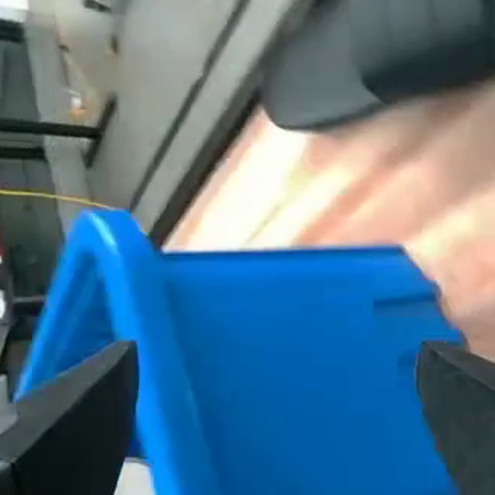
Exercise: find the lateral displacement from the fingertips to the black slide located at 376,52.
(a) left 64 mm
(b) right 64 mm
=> (b)
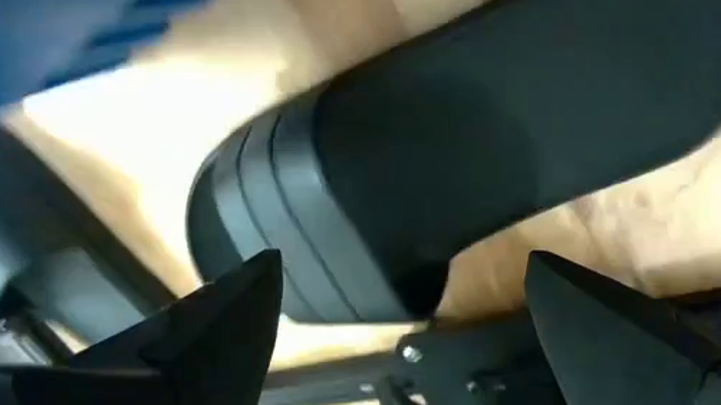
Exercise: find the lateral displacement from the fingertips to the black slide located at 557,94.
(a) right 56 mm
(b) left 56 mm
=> (a)
